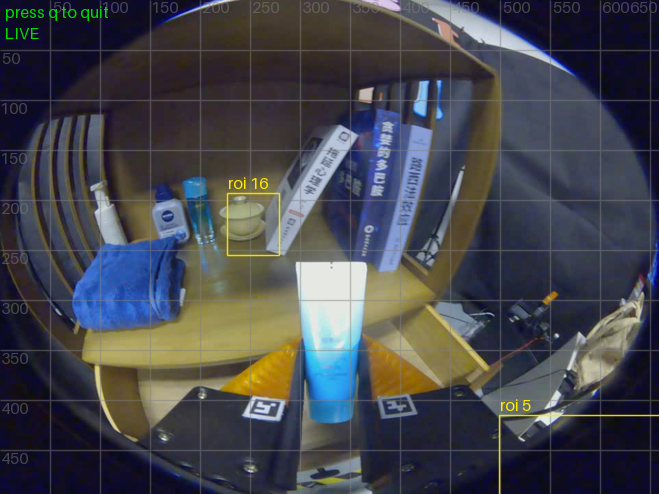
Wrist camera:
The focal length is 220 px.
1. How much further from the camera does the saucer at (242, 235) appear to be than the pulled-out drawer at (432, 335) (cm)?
It's 10.0 centimeters farther away.
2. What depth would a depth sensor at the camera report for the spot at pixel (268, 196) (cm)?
48.3 centimeters, roughly.
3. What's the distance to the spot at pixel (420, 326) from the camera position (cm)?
The spot at pixel (420, 326) sits about 31.9 centimeters away.
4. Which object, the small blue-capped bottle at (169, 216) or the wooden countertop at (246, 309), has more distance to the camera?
The small blue-capped bottle sits farther back.
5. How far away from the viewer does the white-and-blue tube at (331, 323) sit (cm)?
Somewhere near 11.7 centimeters.
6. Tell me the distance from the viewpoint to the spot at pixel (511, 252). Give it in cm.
Somewhere near 80.6 centimeters.
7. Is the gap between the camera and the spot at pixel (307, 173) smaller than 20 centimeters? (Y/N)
N
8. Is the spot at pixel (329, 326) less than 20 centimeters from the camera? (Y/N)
Y
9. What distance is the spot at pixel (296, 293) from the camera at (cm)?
I'd say 29.8 centimeters.
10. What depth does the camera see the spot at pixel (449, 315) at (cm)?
Depth: 103.0 centimeters.
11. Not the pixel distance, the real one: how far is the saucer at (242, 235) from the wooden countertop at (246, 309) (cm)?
It's about 18.3 centimeters.
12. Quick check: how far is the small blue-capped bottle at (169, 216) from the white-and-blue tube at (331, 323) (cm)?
Estimated: 39.0 centimeters.
